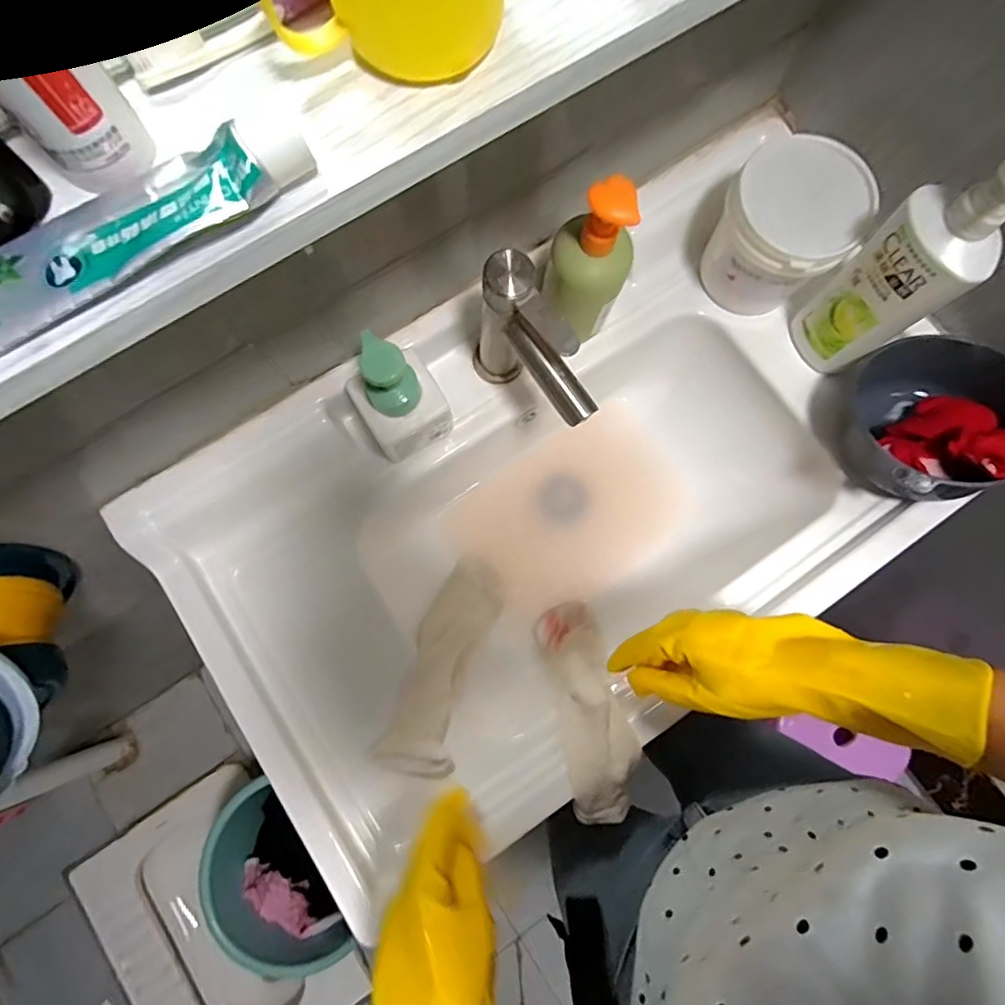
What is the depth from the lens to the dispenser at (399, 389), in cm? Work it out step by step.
Edges: (362, 331), (431, 443)
Real size parallel to the image plane: about 12.1 cm
Size in the image = sqrt((431 - 362)^2 + (443 - 331)^2) = 132 px
Focal length: about 540 px
Depth = focal length * real size / size in the image = 540 * 12.1 / 132 = 49.5 cm
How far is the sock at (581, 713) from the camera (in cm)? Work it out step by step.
Edges: (567, 602), (617, 823)
Real size parallel to the image plane: about 23.4 cm
Size in the image = sqrt((617 - 567)^2 + (823 - 602)^2) = 227 px
Depth = focal length * real size / size in the image = 540 * 23.4 / 227 = 55.7 cm
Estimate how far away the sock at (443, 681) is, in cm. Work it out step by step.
Edges: (484, 561), (409, 776)
Real size parallel to the image plane: about 24.1 cm
Size in the image = sqrt((484 - 409)^2 + (776 - 561)^2) = 228 px
Depth = focal length * real size / size in the image = 540 * 24.1 / 228 = 57.1 cm
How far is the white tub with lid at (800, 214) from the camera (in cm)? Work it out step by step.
Edges: (833, 139), (742, 315)
Real size parallel to the image plane: about 20.3 cm
Size in the image = sqrt((833 - 742)^2 + (315 - 139)^2) = 198 px
Depth = focal length * real size / size in the image = 540 * 20.3 / 198 = 55.4 cm
